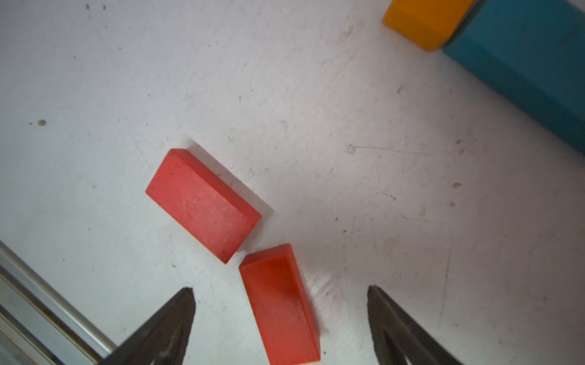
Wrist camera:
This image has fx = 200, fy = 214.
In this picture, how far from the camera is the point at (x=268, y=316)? About 4.4 in
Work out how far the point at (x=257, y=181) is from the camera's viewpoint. About 4.8 in
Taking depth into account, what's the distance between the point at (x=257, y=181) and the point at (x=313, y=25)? About 3.3 in
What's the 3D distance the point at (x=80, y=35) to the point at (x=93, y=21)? About 0.5 in
